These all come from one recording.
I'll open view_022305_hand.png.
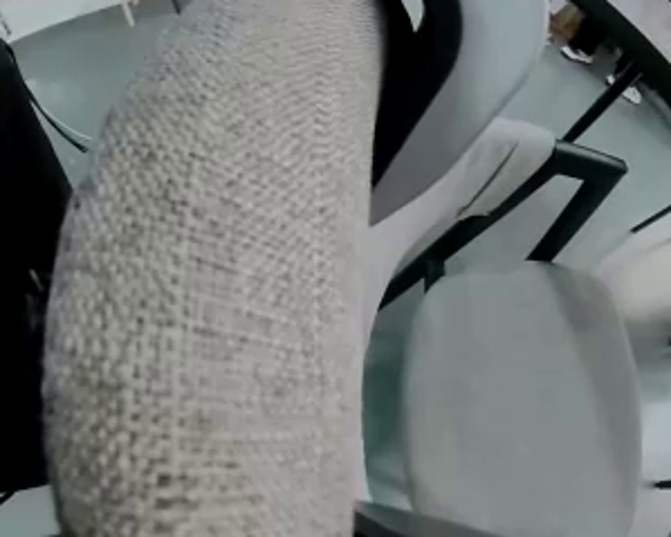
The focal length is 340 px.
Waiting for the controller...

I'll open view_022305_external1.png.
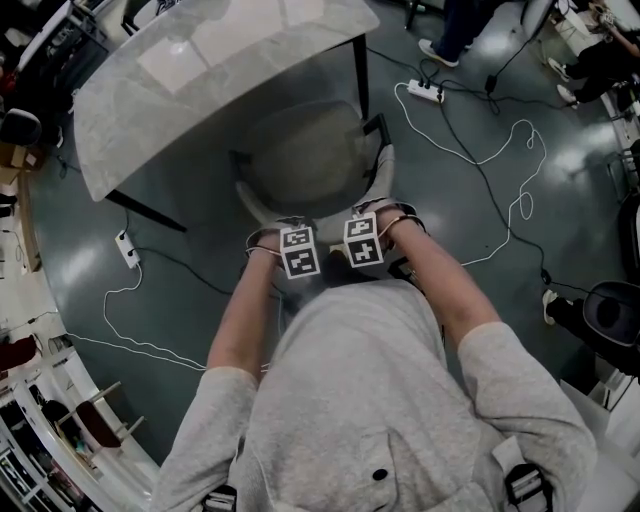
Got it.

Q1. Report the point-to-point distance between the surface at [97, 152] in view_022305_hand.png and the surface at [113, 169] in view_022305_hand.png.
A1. about 1.0 centimeters

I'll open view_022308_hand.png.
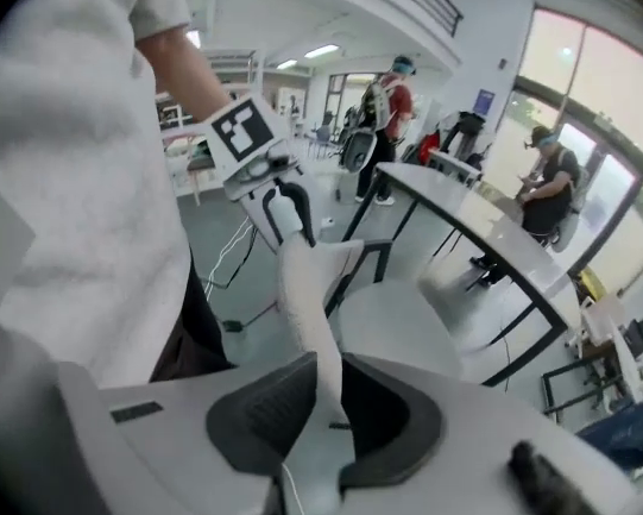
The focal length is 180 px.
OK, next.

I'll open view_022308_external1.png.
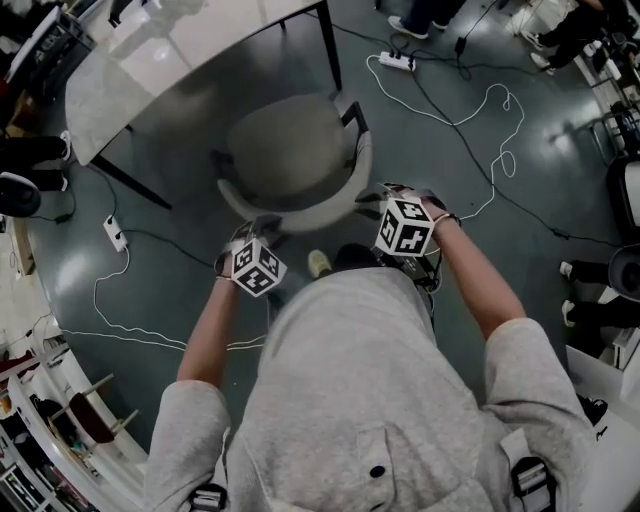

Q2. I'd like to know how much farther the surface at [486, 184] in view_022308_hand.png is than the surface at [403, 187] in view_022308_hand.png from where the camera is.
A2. about 183.3 centimeters

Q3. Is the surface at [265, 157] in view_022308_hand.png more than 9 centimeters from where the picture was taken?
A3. yes

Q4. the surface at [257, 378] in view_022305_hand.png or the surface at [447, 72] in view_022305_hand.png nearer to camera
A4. the surface at [257, 378] in view_022305_hand.png

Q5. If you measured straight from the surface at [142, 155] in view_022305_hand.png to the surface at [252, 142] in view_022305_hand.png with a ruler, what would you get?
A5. about 2.5 centimeters

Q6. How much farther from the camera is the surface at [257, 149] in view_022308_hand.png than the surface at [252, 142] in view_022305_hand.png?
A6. 10.7 centimeters

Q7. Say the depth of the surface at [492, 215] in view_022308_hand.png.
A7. about 69.9 centimeters

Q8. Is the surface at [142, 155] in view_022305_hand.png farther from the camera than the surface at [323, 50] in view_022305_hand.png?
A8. no

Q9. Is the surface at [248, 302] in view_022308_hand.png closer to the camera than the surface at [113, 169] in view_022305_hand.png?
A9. no

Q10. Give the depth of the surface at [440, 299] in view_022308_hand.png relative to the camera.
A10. about 132.8 centimeters

